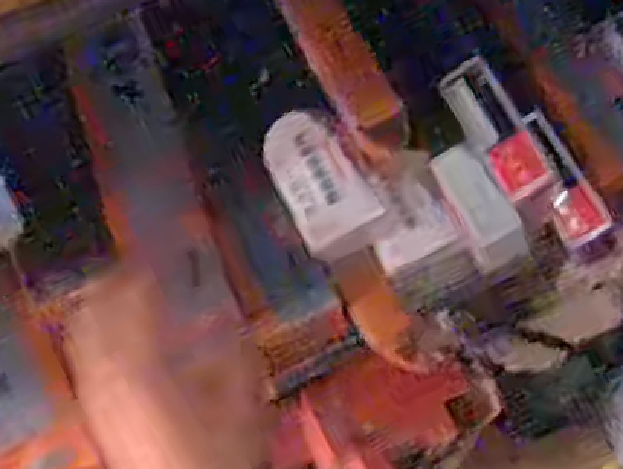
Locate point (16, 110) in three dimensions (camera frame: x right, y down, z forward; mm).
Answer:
(-143, -60, 446)

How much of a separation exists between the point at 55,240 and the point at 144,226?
43 mm

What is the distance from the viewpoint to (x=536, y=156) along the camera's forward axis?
1.442 ft

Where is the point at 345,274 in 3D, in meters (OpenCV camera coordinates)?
(0.018, 0.020, 0.449)

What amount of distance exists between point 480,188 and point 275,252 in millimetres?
110

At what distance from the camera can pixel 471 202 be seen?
448 mm

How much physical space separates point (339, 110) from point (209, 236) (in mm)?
95

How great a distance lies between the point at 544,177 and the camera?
1.426 feet

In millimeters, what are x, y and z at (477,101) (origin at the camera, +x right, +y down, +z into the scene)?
(87, -69, 455)

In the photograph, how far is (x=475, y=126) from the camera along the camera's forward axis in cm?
45.5

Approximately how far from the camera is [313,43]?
47.3cm

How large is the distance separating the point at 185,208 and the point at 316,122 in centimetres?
8.1

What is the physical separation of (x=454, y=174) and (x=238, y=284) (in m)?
0.124

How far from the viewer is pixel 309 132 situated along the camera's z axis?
0.462 metres

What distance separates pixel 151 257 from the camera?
44.5cm

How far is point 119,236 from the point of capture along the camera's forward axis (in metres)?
0.446

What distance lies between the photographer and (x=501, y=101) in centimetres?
45.3
